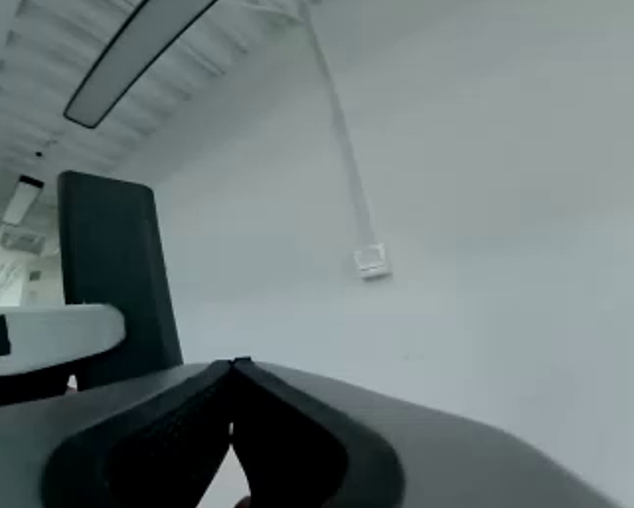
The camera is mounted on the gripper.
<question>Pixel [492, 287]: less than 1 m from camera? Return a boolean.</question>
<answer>True</answer>
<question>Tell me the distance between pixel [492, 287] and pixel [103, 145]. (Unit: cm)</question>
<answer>264 cm.</answer>
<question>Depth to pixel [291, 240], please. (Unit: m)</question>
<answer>1.07 m.</answer>
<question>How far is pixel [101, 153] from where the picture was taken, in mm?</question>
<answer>2003 mm.</answer>
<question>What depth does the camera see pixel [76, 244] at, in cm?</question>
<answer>14 cm.</answer>
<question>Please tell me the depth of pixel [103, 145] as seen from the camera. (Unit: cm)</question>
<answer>191 cm.</answer>
